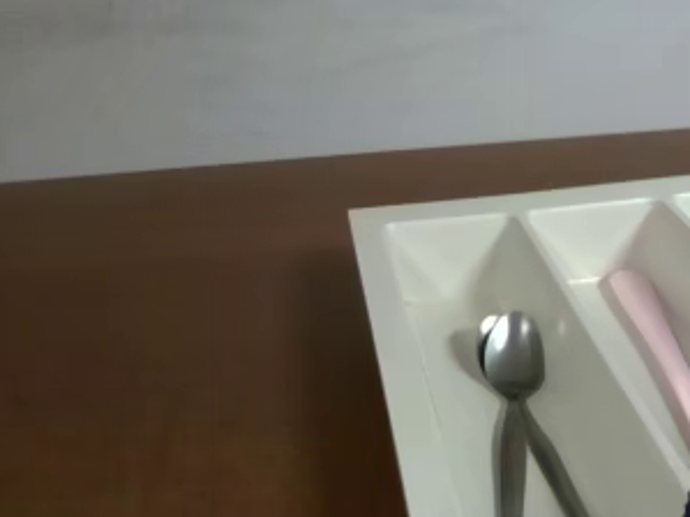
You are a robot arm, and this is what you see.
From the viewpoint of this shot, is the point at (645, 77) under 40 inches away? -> yes
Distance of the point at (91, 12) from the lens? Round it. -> About 22 inches.
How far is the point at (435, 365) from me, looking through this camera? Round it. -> 15 inches, roughly.
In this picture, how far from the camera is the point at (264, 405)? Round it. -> 15 inches.
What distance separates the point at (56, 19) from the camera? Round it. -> About 22 inches.
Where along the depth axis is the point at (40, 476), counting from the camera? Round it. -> I'd estimate 13 inches.
